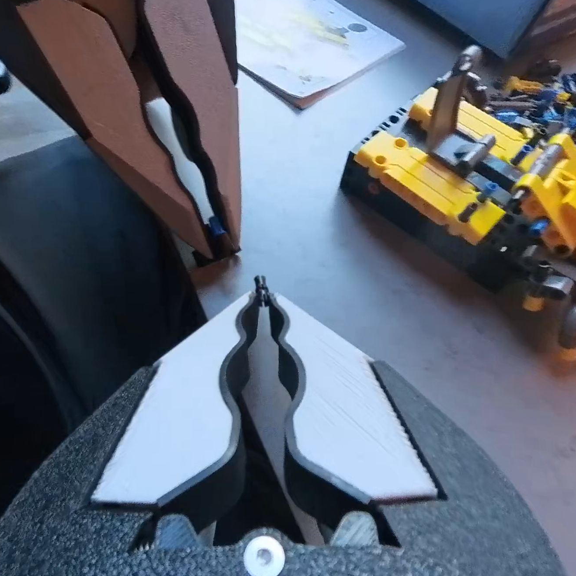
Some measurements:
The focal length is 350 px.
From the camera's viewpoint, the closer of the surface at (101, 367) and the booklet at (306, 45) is the surface at (101, 367).
